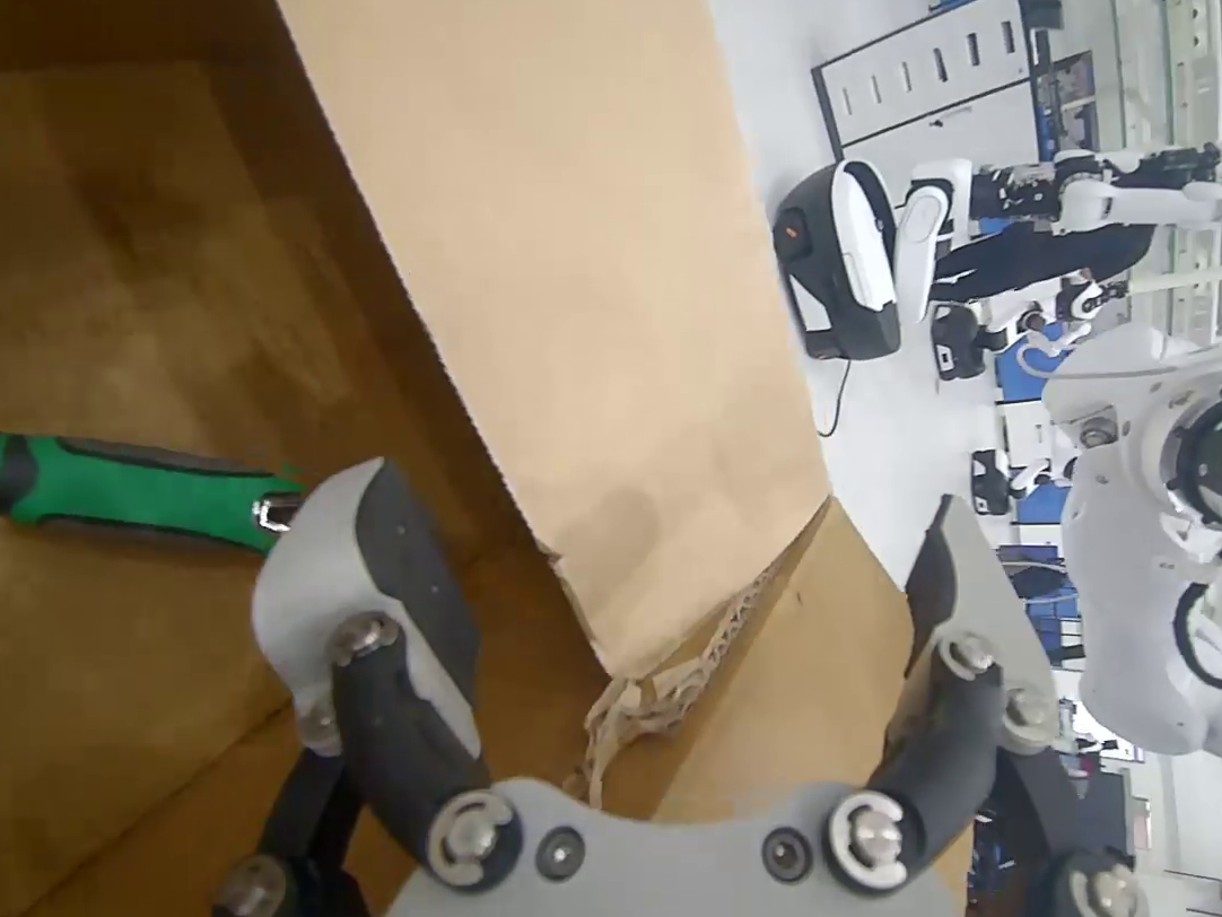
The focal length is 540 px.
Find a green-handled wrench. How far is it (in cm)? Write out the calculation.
Location: (133, 495)
Opposite edges: (112, 525), (122, 444)
Span in pixels = sqrt((122 - 112)^2 + (525 - 444)^2) = 82 px
Physical span ≈ 2.3 cm
Distance from the camera = focal length * physical span / span in pixels = 540 * 2.3 / 82 = 15.1 cm
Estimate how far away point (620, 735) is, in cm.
14.0
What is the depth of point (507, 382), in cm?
12.9
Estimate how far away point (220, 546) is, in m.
0.181
